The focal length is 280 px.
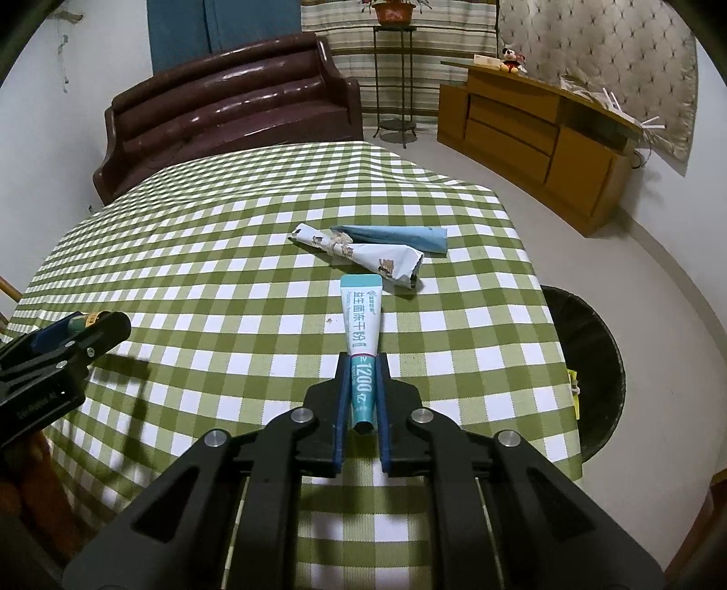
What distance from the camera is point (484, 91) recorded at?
1218 mm

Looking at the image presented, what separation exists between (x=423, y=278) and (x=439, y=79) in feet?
7.303

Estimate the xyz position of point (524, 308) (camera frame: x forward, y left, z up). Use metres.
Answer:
(0.158, -0.101, -0.009)

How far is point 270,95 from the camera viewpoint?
156.2 centimetres

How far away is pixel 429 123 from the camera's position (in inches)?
74.59

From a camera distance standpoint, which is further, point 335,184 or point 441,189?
point 335,184

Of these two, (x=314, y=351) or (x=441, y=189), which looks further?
(x=441, y=189)

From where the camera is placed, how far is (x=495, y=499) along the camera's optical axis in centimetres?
5.2

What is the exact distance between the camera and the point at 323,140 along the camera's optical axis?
1633 millimetres

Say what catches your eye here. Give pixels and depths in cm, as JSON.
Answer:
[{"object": "plant stand", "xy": [392, 72], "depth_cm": 158.5}, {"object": "black trash bin", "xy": [585, 371], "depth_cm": 27.8}, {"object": "wooden cabinet", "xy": [535, 132], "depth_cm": 108.8}, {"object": "blue wrapper", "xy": [396, 235], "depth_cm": 20.0}, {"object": "crumpled white wrapper", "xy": [364, 253], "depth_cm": 18.5}, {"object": "brown sofa", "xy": [226, 114], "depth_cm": 149.4}]

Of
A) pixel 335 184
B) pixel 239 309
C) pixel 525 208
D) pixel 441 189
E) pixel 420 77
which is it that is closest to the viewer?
pixel 239 309

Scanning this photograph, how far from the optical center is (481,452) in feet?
0.212

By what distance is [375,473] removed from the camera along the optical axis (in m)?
0.111

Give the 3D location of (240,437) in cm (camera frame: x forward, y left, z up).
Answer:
(6.9, 3.6, -4.2)

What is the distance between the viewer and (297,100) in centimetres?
166.6

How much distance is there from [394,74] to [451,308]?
217.1cm

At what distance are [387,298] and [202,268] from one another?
154mm

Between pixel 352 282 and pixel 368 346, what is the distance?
0.048m
